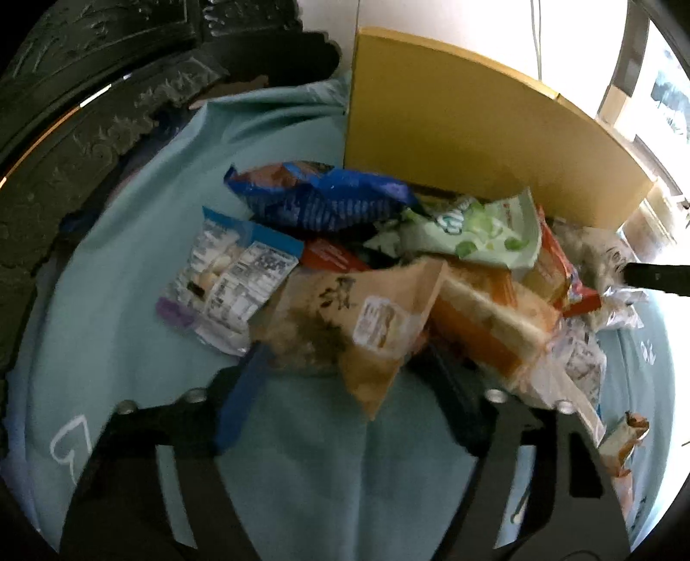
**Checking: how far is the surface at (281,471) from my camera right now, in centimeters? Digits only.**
9.3

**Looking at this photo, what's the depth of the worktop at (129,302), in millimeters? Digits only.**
127

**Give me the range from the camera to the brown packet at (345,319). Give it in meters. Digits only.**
0.106

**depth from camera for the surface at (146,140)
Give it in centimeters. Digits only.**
15.8

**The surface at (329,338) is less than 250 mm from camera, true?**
Yes

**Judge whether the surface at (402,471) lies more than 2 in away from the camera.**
Yes

